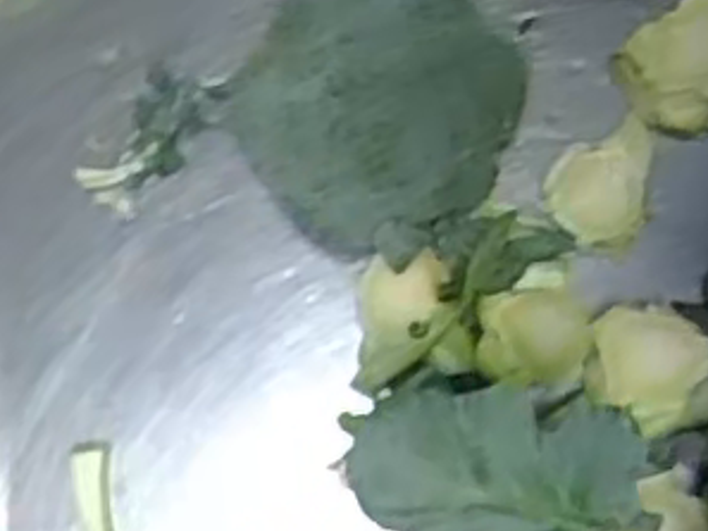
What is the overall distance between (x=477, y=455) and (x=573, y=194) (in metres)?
0.174

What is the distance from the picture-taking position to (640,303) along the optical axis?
570mm

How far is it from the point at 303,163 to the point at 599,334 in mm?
136

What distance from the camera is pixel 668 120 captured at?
23.04 inches

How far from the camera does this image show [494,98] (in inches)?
21.26

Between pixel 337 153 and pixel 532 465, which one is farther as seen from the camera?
pixel 337 153

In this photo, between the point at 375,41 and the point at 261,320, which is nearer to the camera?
the point at 375,41

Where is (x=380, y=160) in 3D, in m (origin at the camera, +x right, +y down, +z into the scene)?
(0.010, -0.040, 0.531)

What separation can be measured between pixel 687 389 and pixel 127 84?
0.272 m

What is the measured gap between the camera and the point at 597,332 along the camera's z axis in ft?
1.836

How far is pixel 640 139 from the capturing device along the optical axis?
1.913 feet

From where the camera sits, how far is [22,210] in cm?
60.8

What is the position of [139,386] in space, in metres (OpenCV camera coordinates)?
(-0.090, 0.051, 0.598)

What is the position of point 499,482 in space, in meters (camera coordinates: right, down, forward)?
(0.045, 0.068, 0.438)

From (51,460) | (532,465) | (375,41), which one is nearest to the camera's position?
(532,465)

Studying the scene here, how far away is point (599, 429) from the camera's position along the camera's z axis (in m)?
0.447

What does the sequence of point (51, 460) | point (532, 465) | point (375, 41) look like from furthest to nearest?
point (51, 460) > point (375, 41) > point (532, 465)

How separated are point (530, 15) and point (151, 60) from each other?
0.168m

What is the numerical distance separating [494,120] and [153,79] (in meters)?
0.160

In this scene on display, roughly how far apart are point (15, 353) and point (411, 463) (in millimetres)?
228

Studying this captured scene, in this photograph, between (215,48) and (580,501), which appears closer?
(580,501)

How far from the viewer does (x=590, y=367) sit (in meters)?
0.566

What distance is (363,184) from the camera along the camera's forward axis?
0.538 m
